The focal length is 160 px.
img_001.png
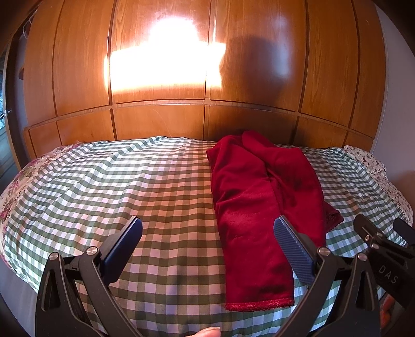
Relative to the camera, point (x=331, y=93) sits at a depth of 49.5 centimetres.
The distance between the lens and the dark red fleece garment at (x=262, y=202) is 22.3 centimetres.
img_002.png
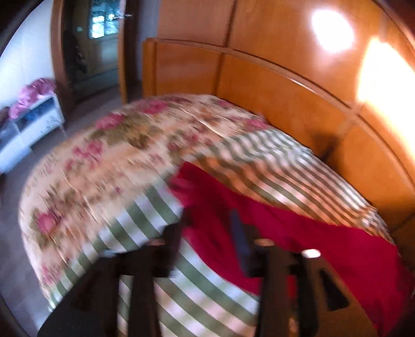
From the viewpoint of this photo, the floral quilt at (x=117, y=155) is 20.3 centimetres away.
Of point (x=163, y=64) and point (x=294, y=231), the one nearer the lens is point (x=294, y=231).
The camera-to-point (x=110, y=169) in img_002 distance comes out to 18.8 centimetres.
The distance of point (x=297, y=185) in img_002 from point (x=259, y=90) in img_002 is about 29.1 centimetres.
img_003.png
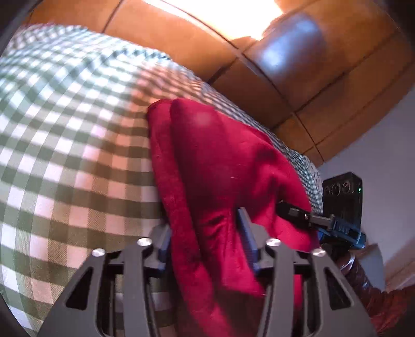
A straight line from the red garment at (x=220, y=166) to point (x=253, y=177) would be 4.4 centimetres long.
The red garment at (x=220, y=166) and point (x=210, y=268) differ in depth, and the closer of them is point (x=210, y=268).
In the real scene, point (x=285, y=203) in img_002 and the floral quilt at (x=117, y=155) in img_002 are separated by 25.2 centimetres, point to point.
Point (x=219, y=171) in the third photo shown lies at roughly 12.1 centimetres from the camera.
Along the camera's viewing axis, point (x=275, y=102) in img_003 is 54.9 centimetres out.
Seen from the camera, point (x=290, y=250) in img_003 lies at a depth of 6.7 centimetres.
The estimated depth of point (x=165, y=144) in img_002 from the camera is 23.3 centimetres.
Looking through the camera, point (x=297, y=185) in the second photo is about 23.6 centimetres away.
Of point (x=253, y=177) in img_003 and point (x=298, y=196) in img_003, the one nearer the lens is point (x=253, y=177) in img_003.
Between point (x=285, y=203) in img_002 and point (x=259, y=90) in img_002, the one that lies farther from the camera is point (x=259, y=90) in img_002.
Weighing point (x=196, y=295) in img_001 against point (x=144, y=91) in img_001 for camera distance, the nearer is point (x=196, y=295) in img_001.
